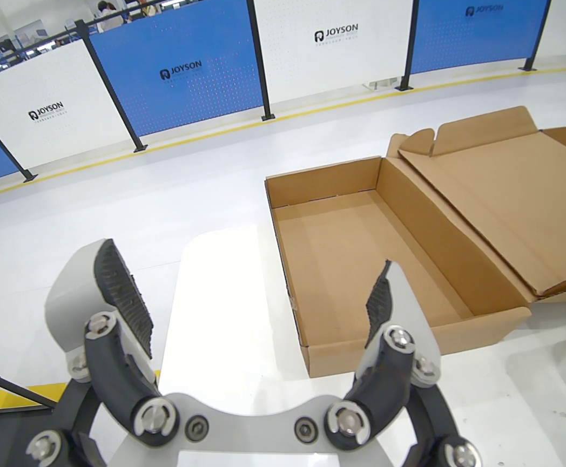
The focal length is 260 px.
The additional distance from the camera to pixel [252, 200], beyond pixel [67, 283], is 5.5 ft.
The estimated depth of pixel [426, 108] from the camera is 8.1 ft.
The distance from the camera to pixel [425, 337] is 0.3 ft.
